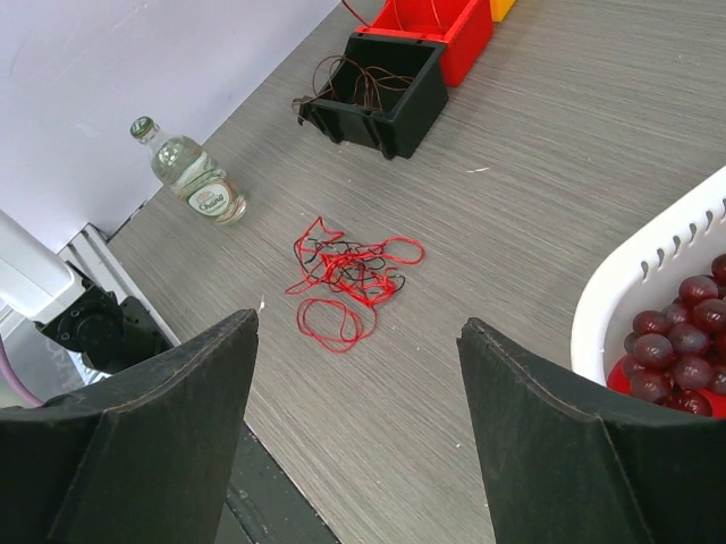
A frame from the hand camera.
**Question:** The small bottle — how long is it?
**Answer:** It's about 167 mm long.

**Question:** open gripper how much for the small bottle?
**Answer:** Just about 62 mm.

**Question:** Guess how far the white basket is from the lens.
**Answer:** 253 mm from the camera.

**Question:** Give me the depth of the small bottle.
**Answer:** Roughly 513 mm.

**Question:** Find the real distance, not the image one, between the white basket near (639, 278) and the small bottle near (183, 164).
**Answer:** roughly 469 mm

